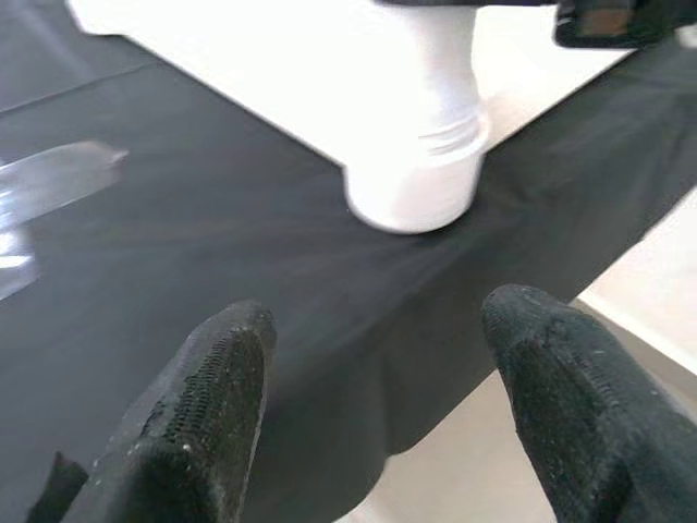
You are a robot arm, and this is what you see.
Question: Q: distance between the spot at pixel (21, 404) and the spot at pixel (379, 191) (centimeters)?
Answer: 14.7 cm

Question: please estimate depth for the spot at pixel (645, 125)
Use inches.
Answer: 9.6 in

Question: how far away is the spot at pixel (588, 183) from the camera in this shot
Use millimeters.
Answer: 227 mm

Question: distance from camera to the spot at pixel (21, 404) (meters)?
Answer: 0.142 m

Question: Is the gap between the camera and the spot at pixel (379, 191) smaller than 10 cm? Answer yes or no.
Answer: no

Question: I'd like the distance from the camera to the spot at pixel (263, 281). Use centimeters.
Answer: 17.8 cm

